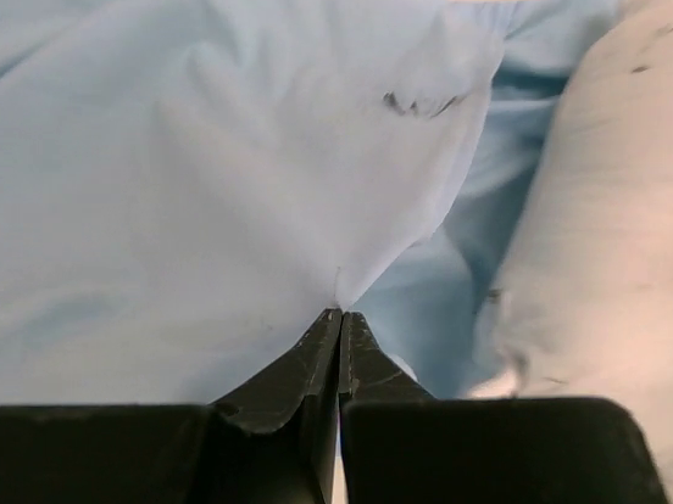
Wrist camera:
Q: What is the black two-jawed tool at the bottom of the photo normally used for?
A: Gripping and picking things up
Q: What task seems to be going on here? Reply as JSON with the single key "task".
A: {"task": "handling a piece of fabric"}
Q: Based on this photo, what's the distance between the spot @ column 210, row 213 and the point at column 146, row 127?
A: ~8.0 cm
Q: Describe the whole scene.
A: A black gripper reaches in from the bottom, its jaws meeting at the edge of a pale blue, slightly wrinkled cloth. More blue fabric lies in shadow beneath it, and a soft-looking, off-white item with faint darker marks is on the right. The picture is somewhat blurry.
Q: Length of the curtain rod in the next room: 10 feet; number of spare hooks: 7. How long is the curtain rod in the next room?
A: The curtain rod in the next room is 10 feet long.
